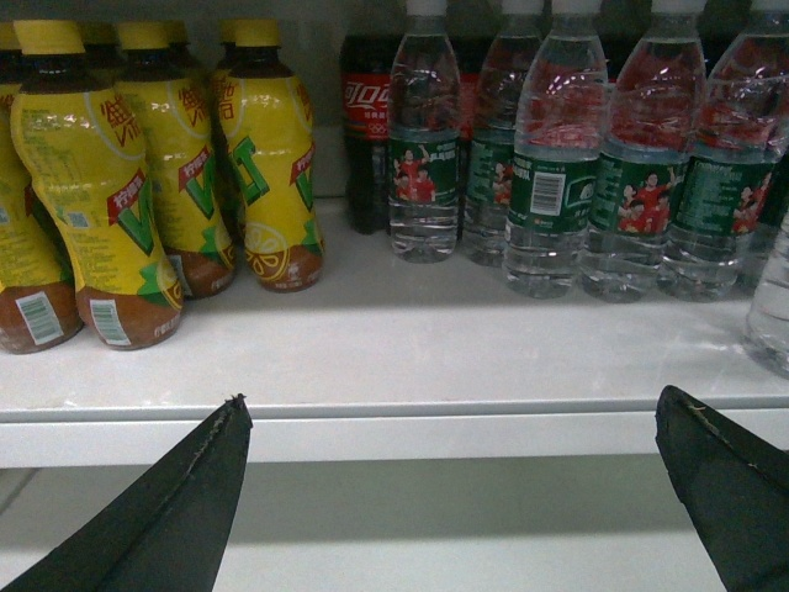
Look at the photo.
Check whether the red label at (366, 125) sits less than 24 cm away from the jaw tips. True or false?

False.

